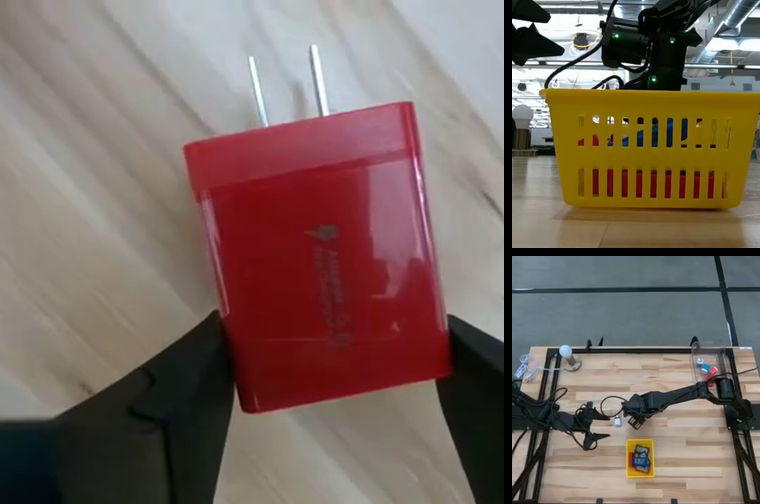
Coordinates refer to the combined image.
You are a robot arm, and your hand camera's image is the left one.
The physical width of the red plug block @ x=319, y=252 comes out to 4.2cm.
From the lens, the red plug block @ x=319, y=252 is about 8.4cm away.
